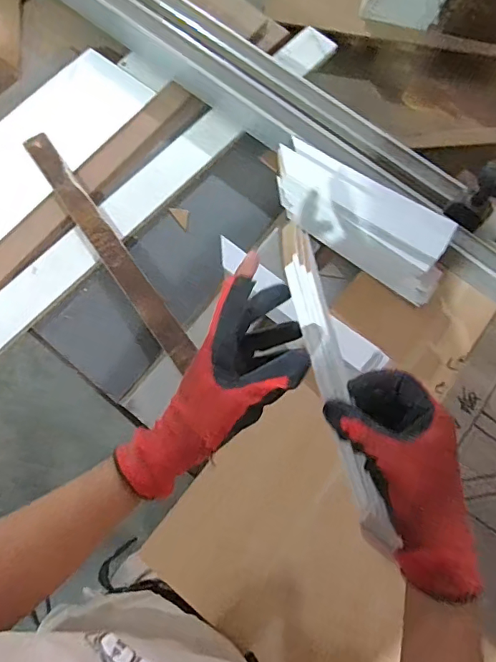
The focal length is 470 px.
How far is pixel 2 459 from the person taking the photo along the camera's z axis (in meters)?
1.46

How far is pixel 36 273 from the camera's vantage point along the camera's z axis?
2.170ft

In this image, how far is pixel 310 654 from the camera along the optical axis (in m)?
0.53

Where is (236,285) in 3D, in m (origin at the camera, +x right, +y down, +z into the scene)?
(-0.010, -0.038, 0.380)

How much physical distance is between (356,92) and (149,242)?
1.26 m

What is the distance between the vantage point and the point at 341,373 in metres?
0.40

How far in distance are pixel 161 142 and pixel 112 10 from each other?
0.24 m

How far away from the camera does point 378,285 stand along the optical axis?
2.231 ft

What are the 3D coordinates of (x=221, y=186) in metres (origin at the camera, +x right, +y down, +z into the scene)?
(-0.042, -0.225, 0.719)

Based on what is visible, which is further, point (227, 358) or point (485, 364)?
point (485, 364)

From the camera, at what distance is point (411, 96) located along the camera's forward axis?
190.0cm

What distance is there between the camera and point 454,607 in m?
0.35

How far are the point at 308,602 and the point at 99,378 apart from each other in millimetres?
377

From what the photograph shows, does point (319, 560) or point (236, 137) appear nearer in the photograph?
point (319, 560)

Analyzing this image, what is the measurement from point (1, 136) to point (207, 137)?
1.031 feet

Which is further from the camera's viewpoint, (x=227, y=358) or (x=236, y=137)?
(x=236, y=137)

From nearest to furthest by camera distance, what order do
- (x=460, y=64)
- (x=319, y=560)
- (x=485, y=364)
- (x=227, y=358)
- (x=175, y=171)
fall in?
(x=227, y=358), (x=319, y=560), (x=485, y=364), (x=175, y=171), (x=460, y=64)

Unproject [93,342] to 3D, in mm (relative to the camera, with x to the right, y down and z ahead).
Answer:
(-218, 15, 656)

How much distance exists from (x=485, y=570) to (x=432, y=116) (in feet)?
4.59

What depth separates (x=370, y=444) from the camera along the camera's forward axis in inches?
14.67

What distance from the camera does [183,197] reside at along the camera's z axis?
2.355 feet

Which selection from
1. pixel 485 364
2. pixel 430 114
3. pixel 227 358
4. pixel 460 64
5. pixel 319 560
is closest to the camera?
pixel 227 358

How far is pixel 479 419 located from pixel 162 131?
24.53 inches
